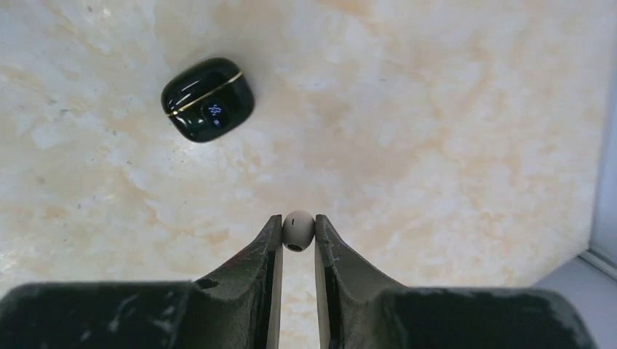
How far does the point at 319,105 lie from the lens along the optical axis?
0.238 m

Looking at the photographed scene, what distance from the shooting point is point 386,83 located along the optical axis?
0.814 ft

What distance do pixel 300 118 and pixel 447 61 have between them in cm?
13.2

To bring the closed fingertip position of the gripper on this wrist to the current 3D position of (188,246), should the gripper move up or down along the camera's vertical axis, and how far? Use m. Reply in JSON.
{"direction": "down", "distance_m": 0.037}

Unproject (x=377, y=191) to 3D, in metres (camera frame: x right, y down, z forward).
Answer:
(0.066, 0.014, 0.301)

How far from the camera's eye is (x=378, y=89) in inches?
9.77

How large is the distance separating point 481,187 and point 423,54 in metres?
0.181

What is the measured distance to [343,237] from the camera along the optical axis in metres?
0.315

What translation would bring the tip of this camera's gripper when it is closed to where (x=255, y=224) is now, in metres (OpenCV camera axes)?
(-0.042, 0.021, 0.123)

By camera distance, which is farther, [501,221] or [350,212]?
[501,221]

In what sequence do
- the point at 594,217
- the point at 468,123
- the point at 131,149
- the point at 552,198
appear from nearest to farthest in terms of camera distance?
the point at 131,149 < the point at 468,123 < the point at 552,198 < the point at 594,217

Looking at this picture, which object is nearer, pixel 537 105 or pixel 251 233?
pixel 251 233

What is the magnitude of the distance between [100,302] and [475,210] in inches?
15.77

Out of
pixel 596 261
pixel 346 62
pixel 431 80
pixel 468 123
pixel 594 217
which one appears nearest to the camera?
pixel 346 62

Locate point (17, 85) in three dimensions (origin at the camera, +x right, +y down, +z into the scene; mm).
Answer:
(-162, -51, 173)

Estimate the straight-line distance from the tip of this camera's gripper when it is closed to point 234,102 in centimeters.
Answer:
9.0

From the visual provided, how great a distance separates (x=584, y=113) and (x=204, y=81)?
0.406 meters

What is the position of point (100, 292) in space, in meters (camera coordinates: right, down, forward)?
(-0.022, 0.012, 0.033)

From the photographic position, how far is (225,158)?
0.234 m

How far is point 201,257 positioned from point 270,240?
0.615ft

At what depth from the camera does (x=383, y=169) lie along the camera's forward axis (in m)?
0.290

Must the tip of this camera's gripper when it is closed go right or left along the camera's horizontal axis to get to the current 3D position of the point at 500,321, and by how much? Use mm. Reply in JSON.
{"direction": "right", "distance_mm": 23}

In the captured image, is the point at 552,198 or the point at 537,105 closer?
the point at 537,105

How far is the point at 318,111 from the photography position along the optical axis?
24.0 centimetres

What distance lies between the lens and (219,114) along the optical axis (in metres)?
0.195

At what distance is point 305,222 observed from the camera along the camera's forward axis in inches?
5.49
